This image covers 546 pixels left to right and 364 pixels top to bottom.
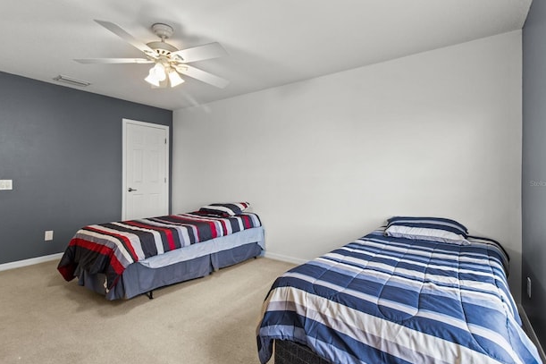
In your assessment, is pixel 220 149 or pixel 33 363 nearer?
pixel 33 363

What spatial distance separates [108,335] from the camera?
6.96 ft

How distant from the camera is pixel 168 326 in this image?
2254mm

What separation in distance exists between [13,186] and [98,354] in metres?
3.00

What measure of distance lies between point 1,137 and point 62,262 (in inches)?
76.9

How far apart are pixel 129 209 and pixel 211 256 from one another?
2277 mm

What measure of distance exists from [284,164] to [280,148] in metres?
0.24

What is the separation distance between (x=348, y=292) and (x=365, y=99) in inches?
98.8

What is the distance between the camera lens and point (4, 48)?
2896 millimetres

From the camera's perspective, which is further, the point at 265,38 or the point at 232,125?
the point at 232,125

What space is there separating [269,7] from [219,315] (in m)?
2.54

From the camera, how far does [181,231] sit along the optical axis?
10.2ft

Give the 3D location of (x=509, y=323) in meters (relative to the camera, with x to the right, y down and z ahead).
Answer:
(1.01, 0.60, 1.18)

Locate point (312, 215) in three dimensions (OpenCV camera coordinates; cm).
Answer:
(52, 45, 372)

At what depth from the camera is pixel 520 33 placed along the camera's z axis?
2444 millimetres

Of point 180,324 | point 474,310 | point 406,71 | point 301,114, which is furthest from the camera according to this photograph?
point 301,114

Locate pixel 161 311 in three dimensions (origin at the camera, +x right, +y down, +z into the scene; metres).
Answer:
(-0.99, 1.15, 2.51)

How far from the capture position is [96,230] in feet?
9.70

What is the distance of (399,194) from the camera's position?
3058mm

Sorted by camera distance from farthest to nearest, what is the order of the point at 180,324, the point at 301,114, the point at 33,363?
the point at 301,114, the point at 180,324, the point at 33,363

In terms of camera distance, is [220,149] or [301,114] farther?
[220,149]

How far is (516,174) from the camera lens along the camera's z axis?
2468mm

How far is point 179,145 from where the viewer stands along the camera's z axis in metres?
5.37
